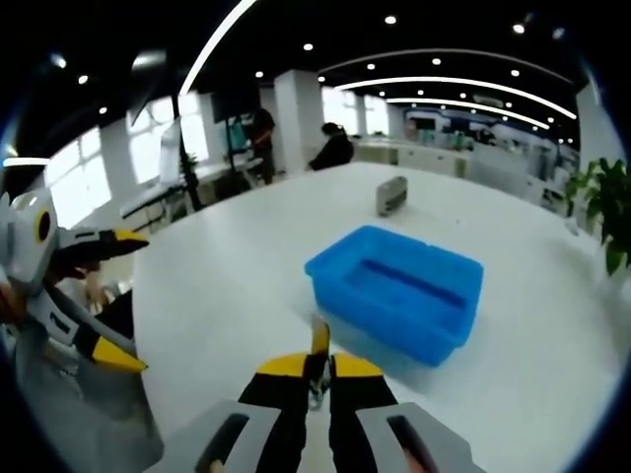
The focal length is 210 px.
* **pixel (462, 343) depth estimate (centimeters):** 11.8
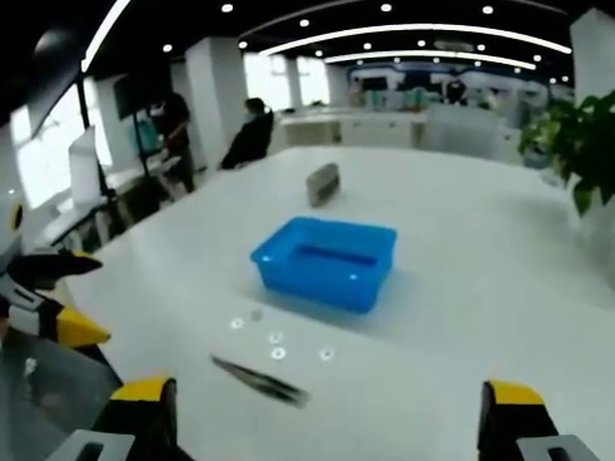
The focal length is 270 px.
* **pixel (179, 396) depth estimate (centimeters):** 22.0
